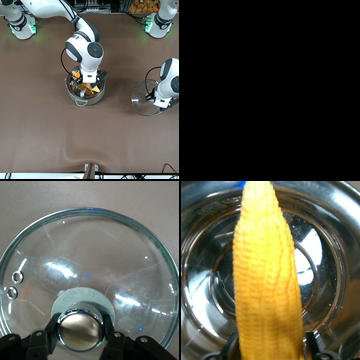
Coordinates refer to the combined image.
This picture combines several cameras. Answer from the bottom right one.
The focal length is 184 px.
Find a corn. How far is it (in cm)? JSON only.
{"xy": [267, 290], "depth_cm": 13.1}
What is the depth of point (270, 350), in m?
0.138
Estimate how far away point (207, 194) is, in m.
0.150
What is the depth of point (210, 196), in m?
0.152
